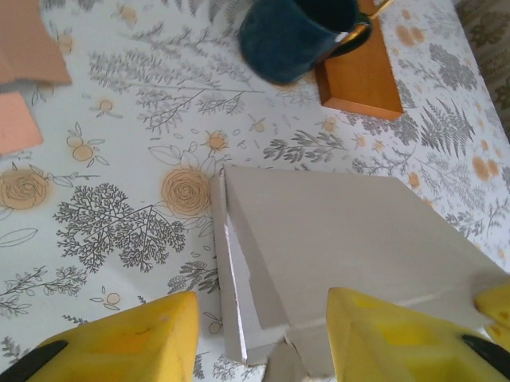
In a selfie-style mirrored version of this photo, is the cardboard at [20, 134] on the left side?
no
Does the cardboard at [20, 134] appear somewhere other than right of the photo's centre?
yes
